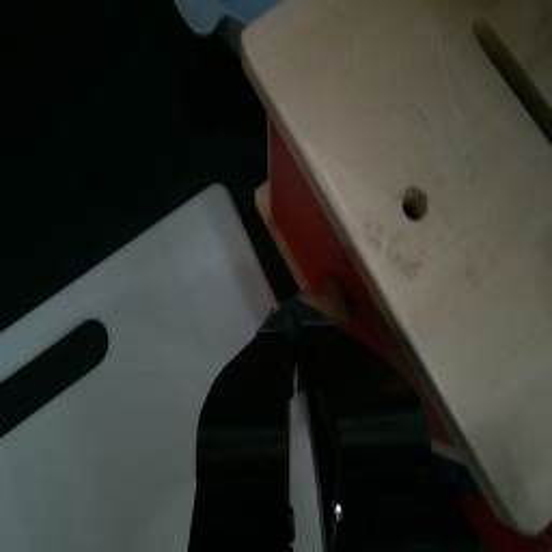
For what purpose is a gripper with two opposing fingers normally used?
It is normally used to grasp, hold and move objects.
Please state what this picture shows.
The picture shows a black two-fingered gripper beside a wooden object with a pale top and a red side, with a white slotted board to the left.
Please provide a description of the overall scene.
The scene is dimly lit and viewed from close to a black gripper at the bottom of the frame. On the right is a wooden object with a light tan top, which has a round hole and a slot, and a red side beneath it. On the left, a white board with an elongated opening lies against a very dark background.
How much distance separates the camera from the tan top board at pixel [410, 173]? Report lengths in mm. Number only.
103
